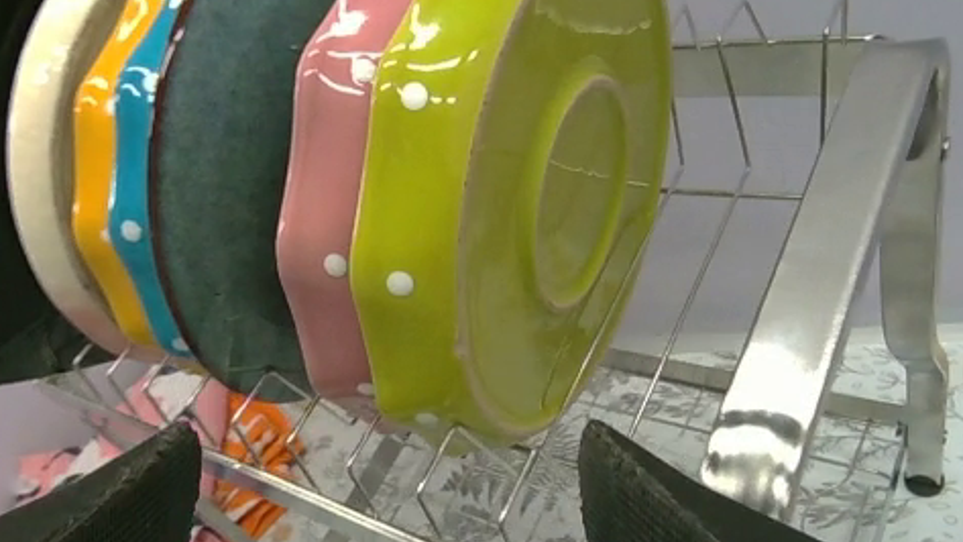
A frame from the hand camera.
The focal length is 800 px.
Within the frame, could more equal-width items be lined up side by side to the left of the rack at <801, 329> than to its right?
yes
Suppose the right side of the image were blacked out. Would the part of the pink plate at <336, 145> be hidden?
no
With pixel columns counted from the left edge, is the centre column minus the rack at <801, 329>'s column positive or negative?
negative
